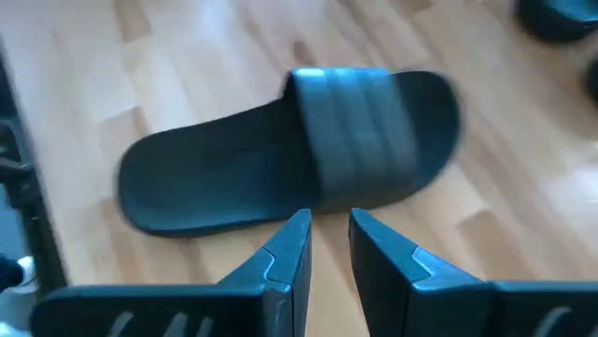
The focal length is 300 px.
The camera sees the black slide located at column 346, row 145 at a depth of 18.9 cm.
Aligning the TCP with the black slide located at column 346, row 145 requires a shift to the right.
